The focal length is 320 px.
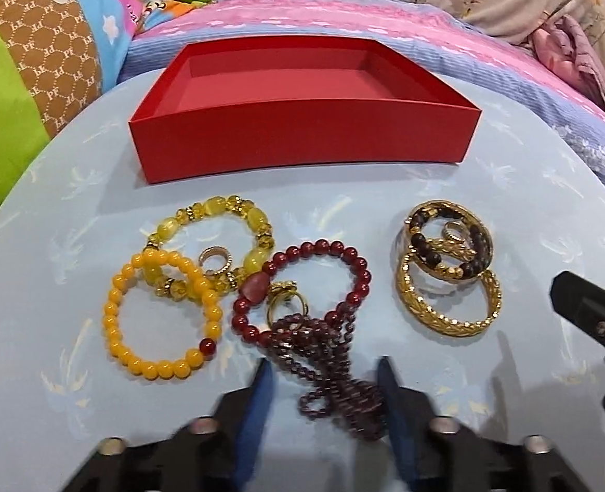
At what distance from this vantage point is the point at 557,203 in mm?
217

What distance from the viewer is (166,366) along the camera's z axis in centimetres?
11.6

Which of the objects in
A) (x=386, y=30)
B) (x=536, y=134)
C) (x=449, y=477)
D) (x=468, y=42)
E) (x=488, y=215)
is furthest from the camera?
(x=468, y=42)

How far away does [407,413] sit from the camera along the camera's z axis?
0.079 meters

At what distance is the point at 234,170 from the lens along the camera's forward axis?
0.684 feet

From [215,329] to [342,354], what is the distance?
53mm

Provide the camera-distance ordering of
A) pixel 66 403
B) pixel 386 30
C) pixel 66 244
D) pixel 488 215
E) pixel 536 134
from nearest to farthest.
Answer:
pixel 66 403 < pixel 66 244 < pixel 488 215 < pixel 536 134 < pixel 386 30

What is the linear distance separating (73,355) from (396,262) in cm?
17.3

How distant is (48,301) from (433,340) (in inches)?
8.11

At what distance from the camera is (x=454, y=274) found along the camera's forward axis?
14.0cm

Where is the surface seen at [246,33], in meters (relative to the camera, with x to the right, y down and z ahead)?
(-0.094, -0.344, 0.427)

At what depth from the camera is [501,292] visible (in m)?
0.152

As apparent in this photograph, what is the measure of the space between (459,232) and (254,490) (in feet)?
0.579

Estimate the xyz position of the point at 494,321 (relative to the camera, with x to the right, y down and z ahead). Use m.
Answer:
(0.098, 0.037, 0.140)

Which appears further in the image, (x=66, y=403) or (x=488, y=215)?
(x=488, y=215)

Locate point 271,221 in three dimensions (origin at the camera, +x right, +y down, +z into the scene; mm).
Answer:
(-18, -14, 180)

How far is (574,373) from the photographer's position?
117 millimetres

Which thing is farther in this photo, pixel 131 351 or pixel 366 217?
pixel 366 217

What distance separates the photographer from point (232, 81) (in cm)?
33.2

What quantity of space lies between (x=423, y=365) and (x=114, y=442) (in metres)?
0.122

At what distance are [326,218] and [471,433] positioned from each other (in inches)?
5.43

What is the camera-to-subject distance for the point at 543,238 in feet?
0.604

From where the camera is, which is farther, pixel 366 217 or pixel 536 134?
pixel 536 134
